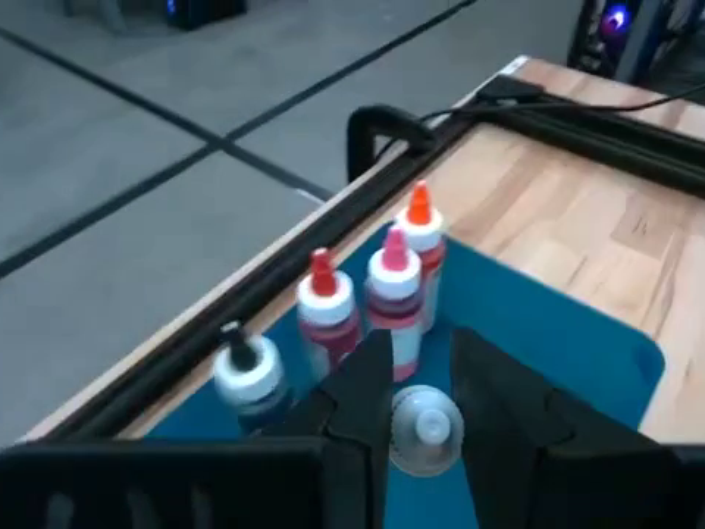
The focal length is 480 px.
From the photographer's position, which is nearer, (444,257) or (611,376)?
(611,376)

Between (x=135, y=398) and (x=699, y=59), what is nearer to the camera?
(x=135, y=398)

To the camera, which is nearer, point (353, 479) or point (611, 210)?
point (353, 479)

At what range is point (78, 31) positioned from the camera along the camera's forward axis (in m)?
2.86

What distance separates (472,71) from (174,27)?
181.3 cm

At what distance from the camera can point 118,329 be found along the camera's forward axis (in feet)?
4.43

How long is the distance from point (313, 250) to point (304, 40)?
263.9 centimetres

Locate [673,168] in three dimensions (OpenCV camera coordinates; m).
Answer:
(0.313, -0.094, 0.442)

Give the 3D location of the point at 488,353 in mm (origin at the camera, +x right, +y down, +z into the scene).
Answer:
(26, 17, 88)

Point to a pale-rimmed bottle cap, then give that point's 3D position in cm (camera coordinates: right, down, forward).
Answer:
(422, 426), at (1.4, 3.1, 9.1)

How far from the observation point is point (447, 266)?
0.32 m

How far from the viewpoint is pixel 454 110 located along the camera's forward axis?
1.715 ft

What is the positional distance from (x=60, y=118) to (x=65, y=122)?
0.06 metres

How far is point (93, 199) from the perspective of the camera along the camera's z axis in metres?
1.75

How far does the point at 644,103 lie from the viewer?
530 mm

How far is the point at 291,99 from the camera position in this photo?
2.21m

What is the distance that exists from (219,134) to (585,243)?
6.107ft

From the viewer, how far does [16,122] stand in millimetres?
2154
